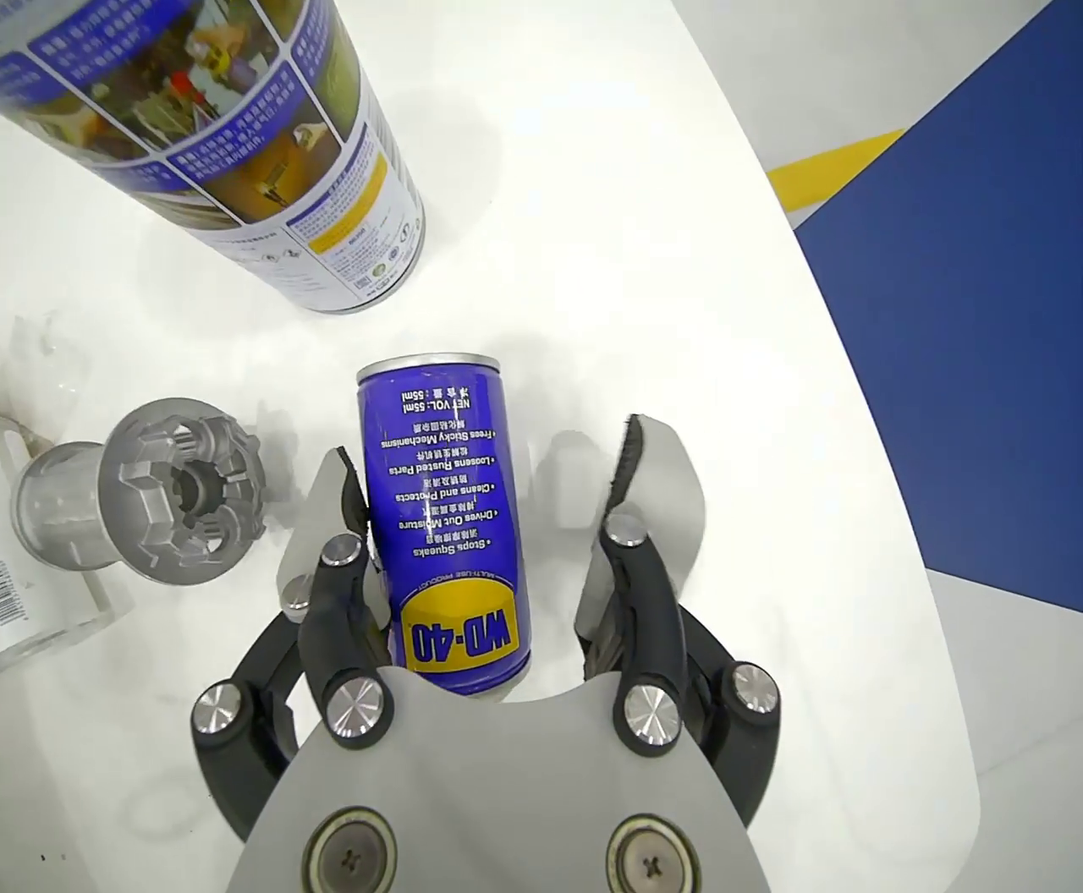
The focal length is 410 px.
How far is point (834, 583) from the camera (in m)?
0.137
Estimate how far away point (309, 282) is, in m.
0.124
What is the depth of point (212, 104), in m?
0.064
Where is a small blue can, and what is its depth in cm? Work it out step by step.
Pixel: (434, 417)
Edge pixels: (373, 532), (516, 516)
Size in pixels = √((516 - 373)² + (532 - 516)²) = 144 px
Real size ≈ 3.8 cm
Depth = focal length · real size / size in pixels = 410 · 3.8 / 144 = 10.8 cm
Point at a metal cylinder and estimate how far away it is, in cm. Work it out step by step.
Pixel: (167, 497)
Edge pixels: (135, 570), (141, 407)
Size in pixels = √((141 - 135)² + (570 - 407)²) = 163 px
Real size ≈ 4.6 cm
Depth = focal length · real size / size in pixels = 410 · 4.6 / 163 = 11.6 cm
